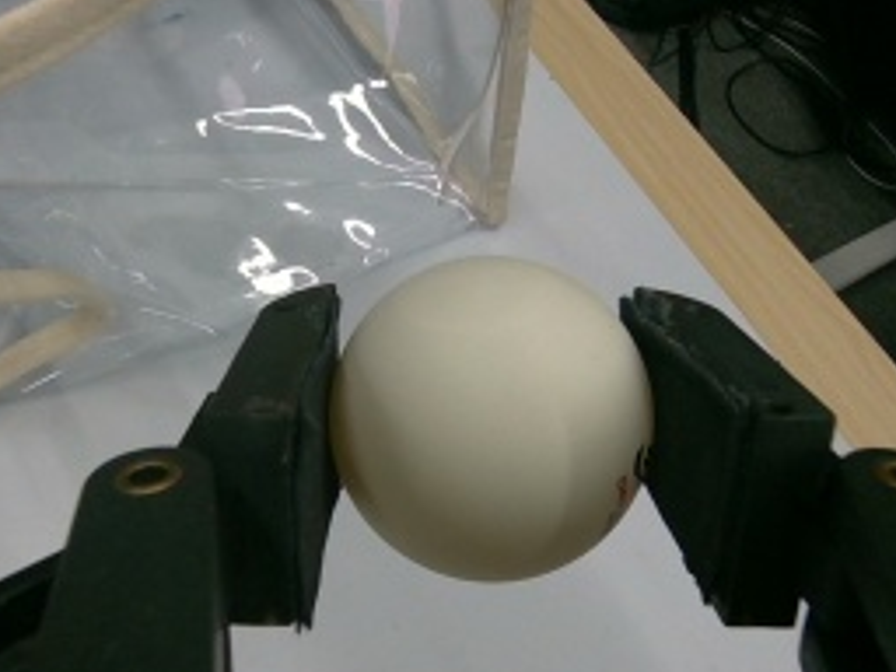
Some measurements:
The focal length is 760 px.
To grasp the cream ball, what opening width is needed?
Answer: Probably around 37 millimetres.
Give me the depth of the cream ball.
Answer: About 81 millimetres.
